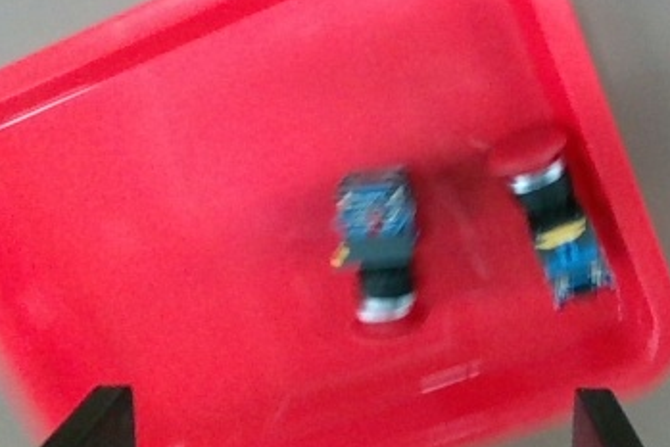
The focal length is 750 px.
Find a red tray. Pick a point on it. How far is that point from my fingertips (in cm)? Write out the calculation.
Where the fingertips would meet: at (356, 404), depth: about 16.4 cm
Red tray: at (131, 231), depth: about 38.9 cm
Forward = object depth - fingertip depth = 38.9 - 16.4 = 22.5 cm
Right of the fingertips: about -13.2 cm
Down from the fingertips: about -0.6 cm
Straight-line distance = sqrt(forward^2 + right^2 + down^2) = sqrt(22.5^2 + (-13.2)^2 + (-0.6)^2) = 26.1 cm
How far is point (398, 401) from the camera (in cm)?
39.8
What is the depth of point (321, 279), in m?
0.390
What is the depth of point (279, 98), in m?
0.368
